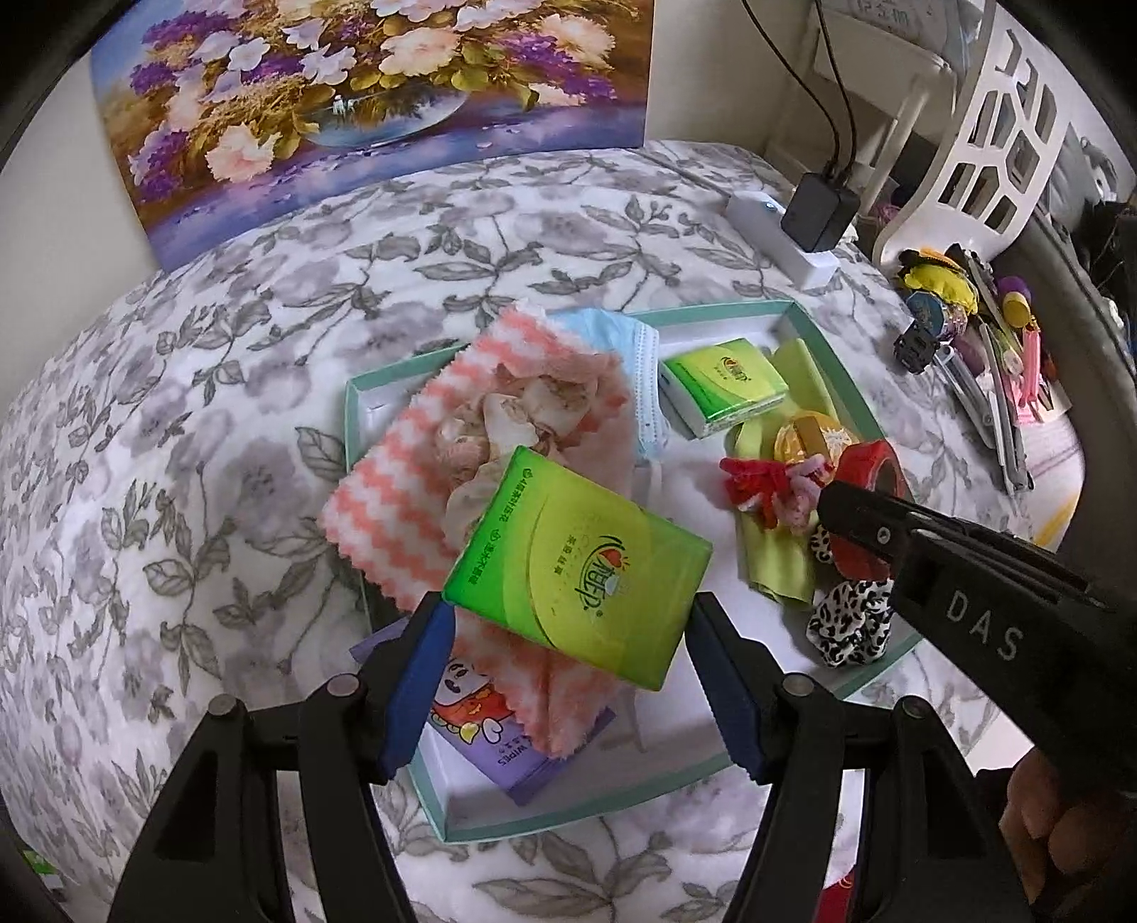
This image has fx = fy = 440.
Prompt: hey which is further back, the teal-rimmed tray or the green tissue pack
Response: It's the teal-rimmed tray.

Prompt: In this picture, how far from the camera is the pink towel?
Response: Roughly 178 mm.

Prompt: What's the minimum gripper opening that fits around the green tissue pack?
Response: Roughly 62 mm.

